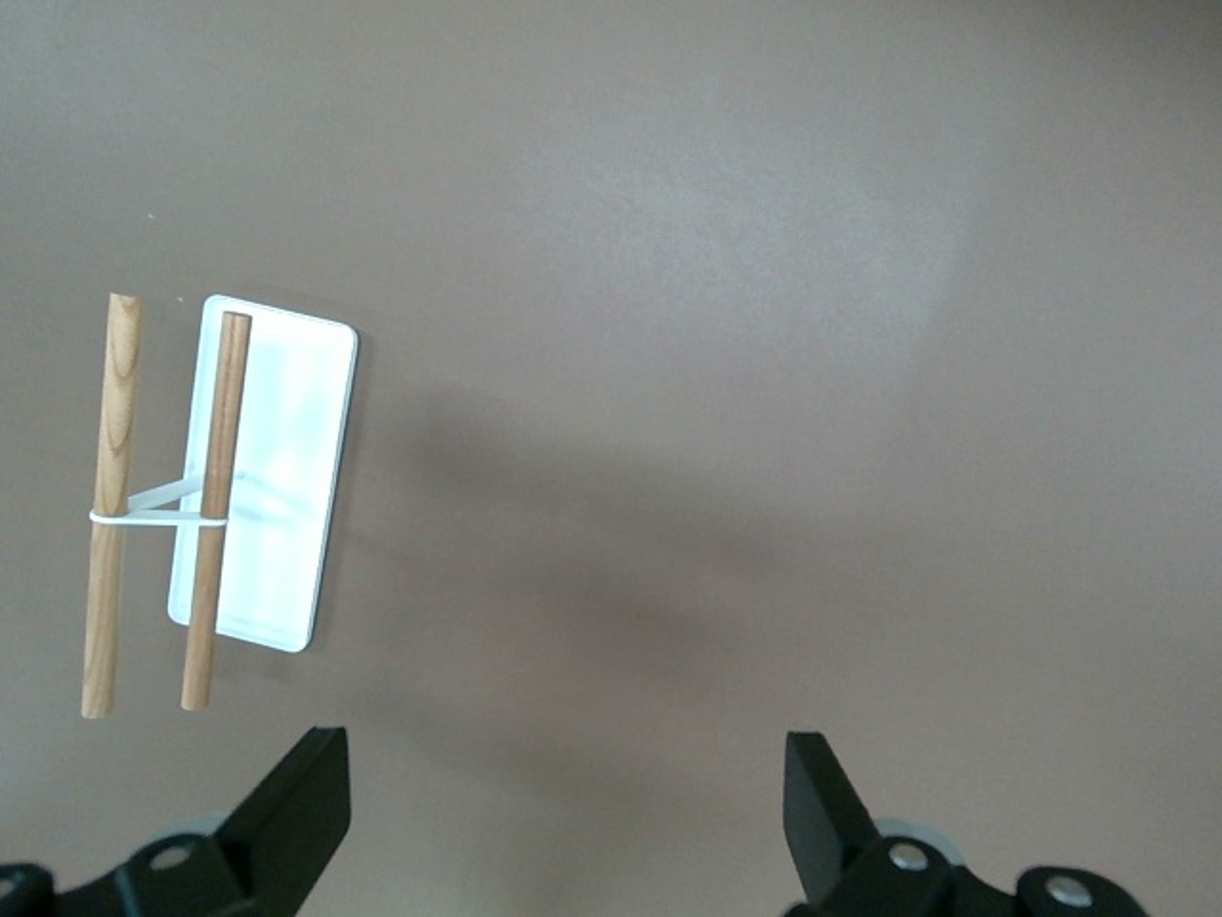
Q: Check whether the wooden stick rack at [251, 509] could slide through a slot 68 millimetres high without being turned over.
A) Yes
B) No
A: B
